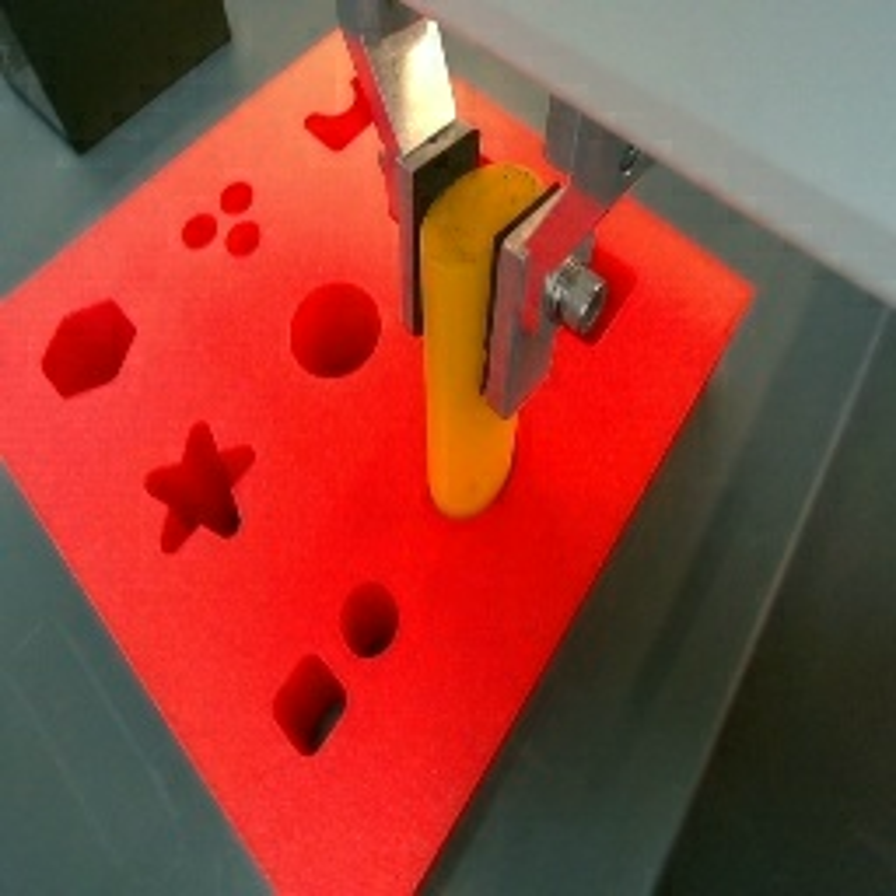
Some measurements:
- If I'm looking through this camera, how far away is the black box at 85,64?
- That's 30.3 centimetres.
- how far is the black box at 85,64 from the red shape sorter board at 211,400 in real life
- 21.4 centimetres
